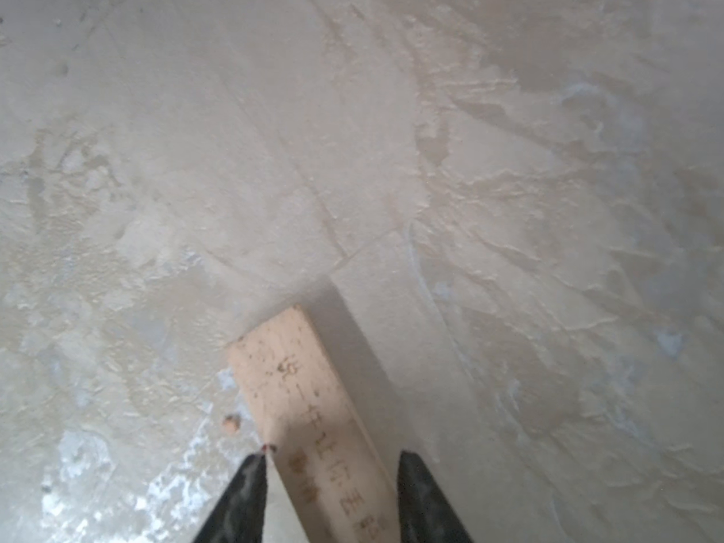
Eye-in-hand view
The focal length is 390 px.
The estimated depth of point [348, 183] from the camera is 0.132 metres.
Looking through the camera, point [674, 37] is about 0.147 metres away.
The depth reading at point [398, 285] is 0.126 metres.
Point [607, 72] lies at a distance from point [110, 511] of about 0.211 metres.
